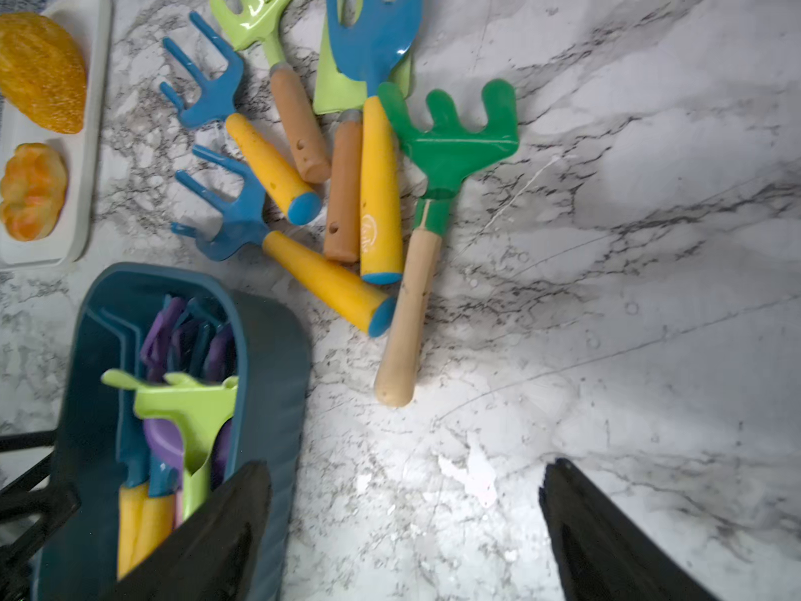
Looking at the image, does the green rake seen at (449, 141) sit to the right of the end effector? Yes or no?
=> Yes
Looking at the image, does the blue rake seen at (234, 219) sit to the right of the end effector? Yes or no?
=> No
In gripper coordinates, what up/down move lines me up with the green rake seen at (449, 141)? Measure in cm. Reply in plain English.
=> The up/down offset of the green rake seen at (449, 141) from the tool axis, in the gripper's frame, is 7.4 centimeters up.
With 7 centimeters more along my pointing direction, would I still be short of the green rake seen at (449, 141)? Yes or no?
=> Yes
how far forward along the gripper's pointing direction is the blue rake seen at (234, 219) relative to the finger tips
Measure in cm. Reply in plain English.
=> The gripper's remaining advance to be level with the blue rake seen at (234, 219) is 19.4 centimeters.
